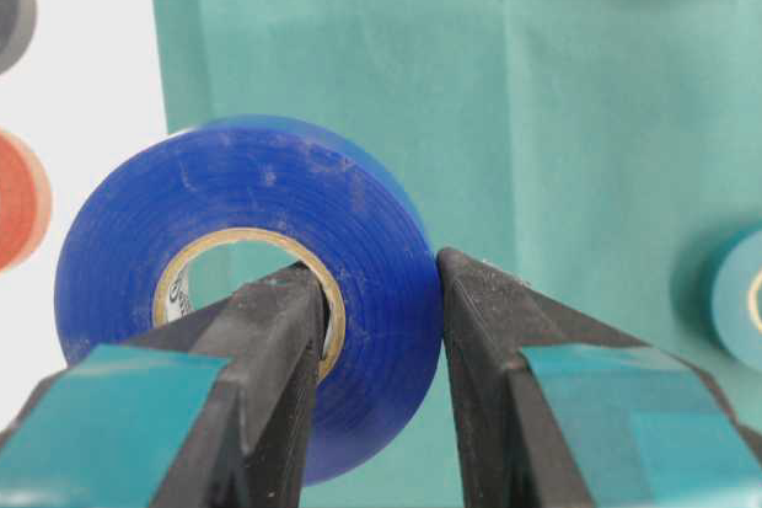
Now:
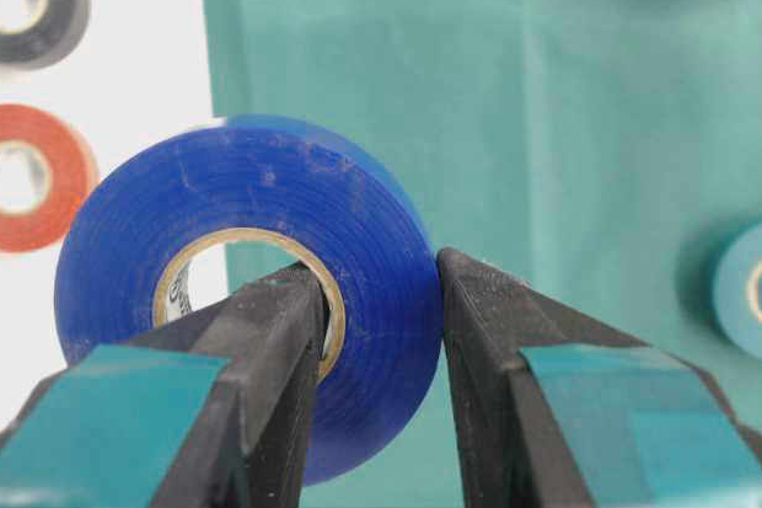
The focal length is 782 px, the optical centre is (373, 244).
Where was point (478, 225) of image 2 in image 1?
[461, 237]
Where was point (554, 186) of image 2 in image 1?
[542, 194]
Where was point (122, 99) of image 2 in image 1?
[74, 109]
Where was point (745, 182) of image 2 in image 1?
[744, 185]
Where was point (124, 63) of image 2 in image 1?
[75, 71]
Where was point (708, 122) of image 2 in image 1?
[704, 122]
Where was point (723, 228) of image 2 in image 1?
[721, 234]
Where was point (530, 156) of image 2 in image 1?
[515, 163]
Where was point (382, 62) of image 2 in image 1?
[354, 64]
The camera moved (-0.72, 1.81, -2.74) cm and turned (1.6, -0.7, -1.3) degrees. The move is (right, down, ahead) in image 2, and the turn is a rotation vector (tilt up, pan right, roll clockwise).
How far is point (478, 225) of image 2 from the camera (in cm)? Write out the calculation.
Match in image 1: (461, 237)
Lens distortion: small
Without the rotation = (461, 237) rotated by (-1.6, 0.7, 1.3) degrees = (471, 261)
Parallax in y = 261 - 225 = 36 px
Pixels from centre = 261 - 244 = 17 px
Depth = (focal length * move down - pixels from centre * move ahead) / parallax = (782 * 1.81 - 17 * (-2.74)) / 36 = (1415.42 - (-46.58)) / 36 = 1462 / 36 = 40.6 cm
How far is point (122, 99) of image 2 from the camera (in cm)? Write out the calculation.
Match in image 1: (74, 109)
Lens distortion: small
Without the rotation = (74, 109) rotated by (-1.6, 0.7, 1.3) degrees = (89, 125)
Parallax in x = 89 - 122 = -33 px
Pixels from centre = 89 - 373 = -284 px
Depth = (focal length * move right - pixels from centre * move ahead) / parallax = (782 * (-0.72) - (-284) * (-2.74)) / (-33) = (-563.04 - 778.16) / (-33) = -1341.2 / (-33) = 40.6 cm
